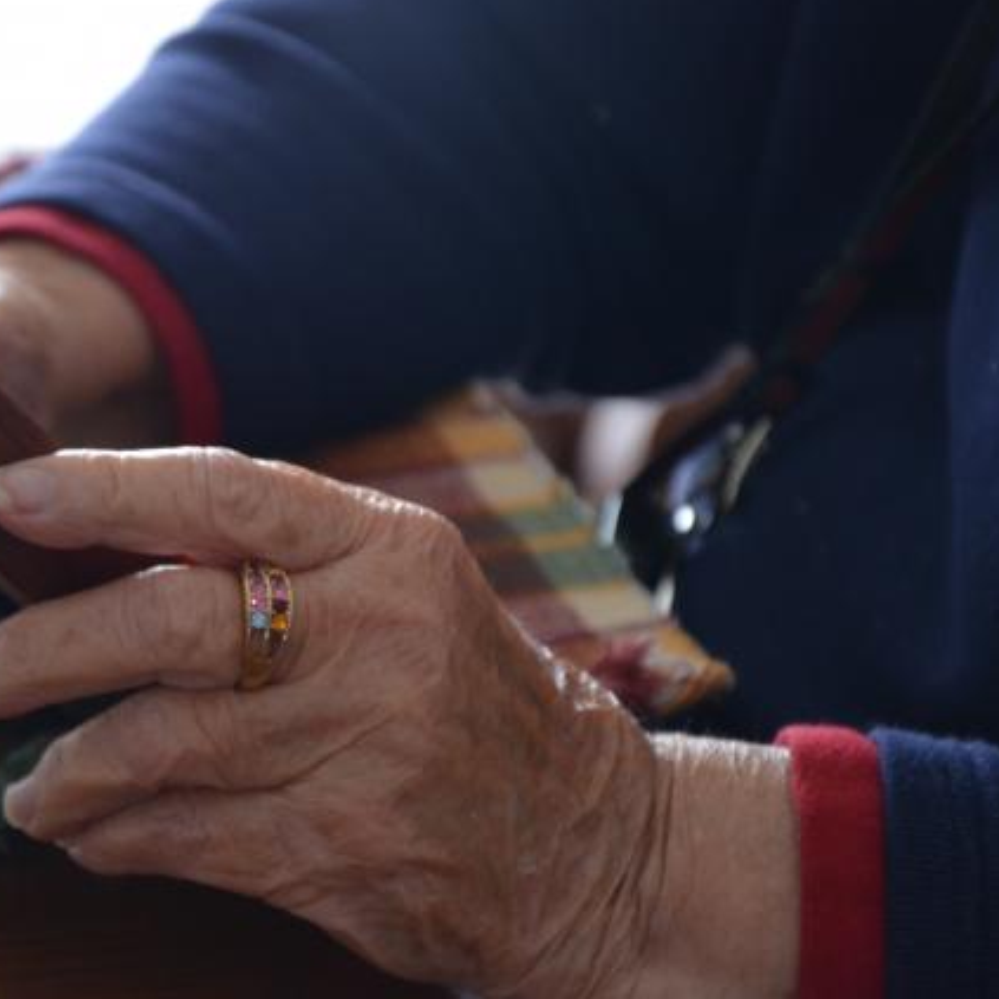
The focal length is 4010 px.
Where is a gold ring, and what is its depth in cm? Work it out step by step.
Position in the image: (263, 622)
Edge pixels: (253, 690), (270, 563)
Apparent size = √((270 - 253)² + (690 - 563)²) = 128 px
Actual size ≈ 2.0 cm
Distance = focal length · actual size / apparent size = 4010 · 2.0 / 128 = 62.7 cm
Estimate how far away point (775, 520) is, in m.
0.763
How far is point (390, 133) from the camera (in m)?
0.815
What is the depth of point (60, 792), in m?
0.643
